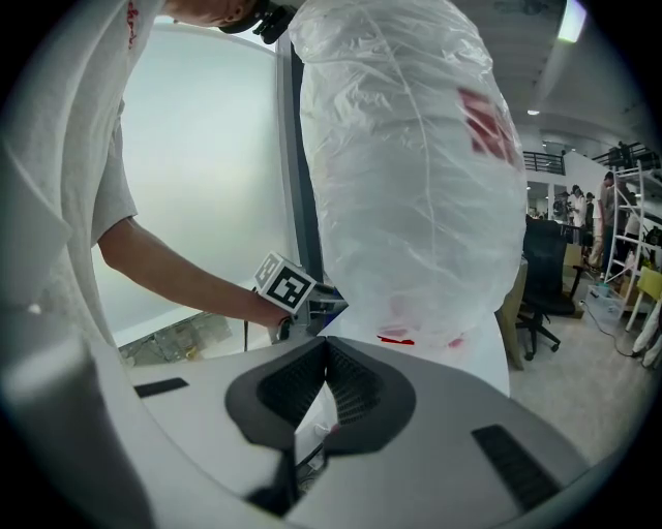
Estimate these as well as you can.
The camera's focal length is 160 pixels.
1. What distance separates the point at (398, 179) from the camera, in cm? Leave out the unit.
8.9
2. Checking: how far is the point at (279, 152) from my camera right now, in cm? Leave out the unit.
61.1
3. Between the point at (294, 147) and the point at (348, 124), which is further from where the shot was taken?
point at (294, 147)
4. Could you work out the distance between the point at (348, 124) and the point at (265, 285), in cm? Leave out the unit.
21.6
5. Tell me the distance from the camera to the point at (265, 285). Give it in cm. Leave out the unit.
21.8
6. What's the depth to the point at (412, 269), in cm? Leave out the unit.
10.1
